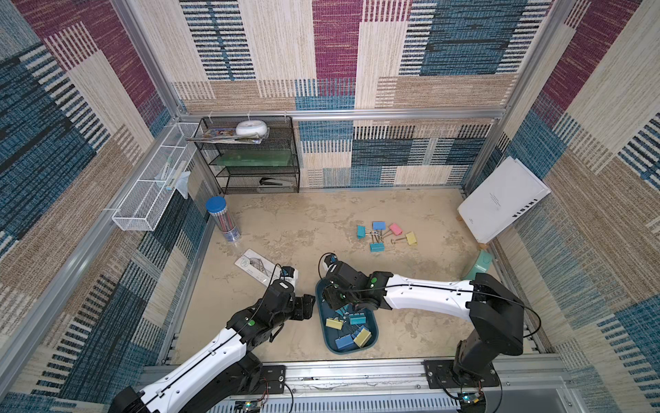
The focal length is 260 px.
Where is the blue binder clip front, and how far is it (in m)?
(343, 342), 0.803 m
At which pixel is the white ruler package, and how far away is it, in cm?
(262, 268), 97.5 cm
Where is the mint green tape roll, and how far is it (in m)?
(484, 258), 0.849 m
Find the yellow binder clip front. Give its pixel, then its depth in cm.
(361, 339), 78.9 cm
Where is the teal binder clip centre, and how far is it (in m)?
(373, 247), 1.019 m
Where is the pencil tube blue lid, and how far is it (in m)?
(216, 207), 0.908 m
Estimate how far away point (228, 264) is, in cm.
99.0
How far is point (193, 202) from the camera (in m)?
1.061
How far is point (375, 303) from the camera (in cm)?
59.1
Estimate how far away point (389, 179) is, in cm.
124.0
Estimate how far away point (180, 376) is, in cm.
46.5
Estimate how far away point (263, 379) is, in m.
0.744
